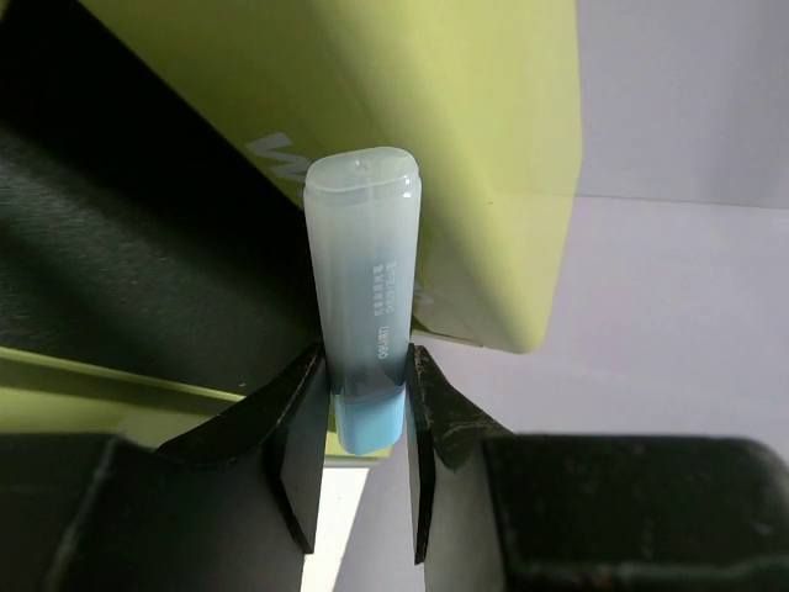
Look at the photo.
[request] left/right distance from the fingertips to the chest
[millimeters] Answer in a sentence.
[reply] I'd say 31 mm to the right.
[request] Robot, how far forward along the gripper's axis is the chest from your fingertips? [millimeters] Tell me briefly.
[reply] Around 36 mm to go.
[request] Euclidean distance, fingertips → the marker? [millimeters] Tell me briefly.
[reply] About 46 mm.
